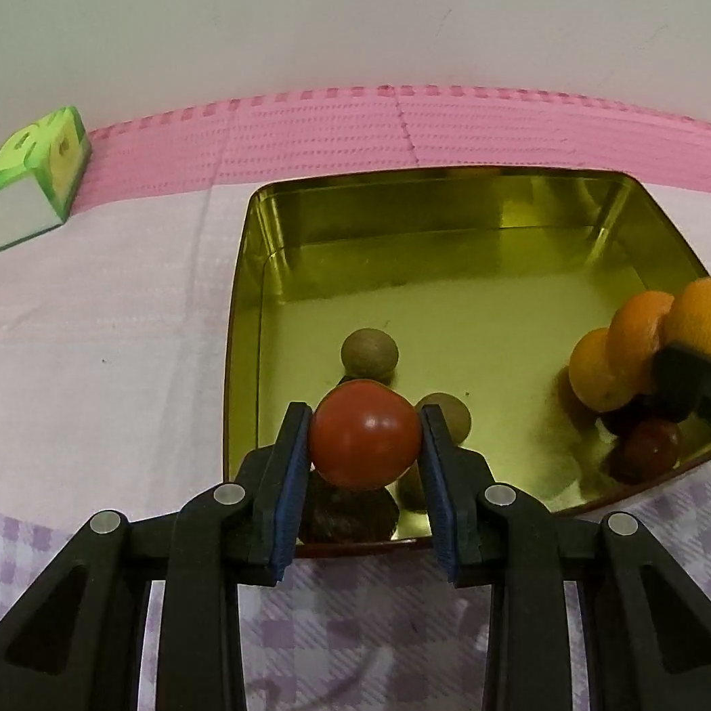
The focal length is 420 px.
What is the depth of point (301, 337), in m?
0.21
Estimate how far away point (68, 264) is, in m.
0.25
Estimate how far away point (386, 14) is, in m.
0.33
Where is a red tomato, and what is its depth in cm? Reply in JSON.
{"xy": [365, 430], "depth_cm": 10.2}
